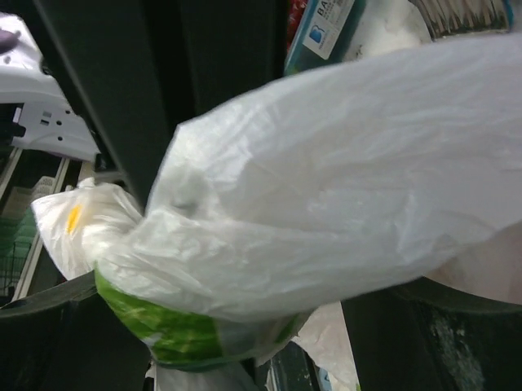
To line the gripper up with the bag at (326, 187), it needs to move 0.02 metres right.
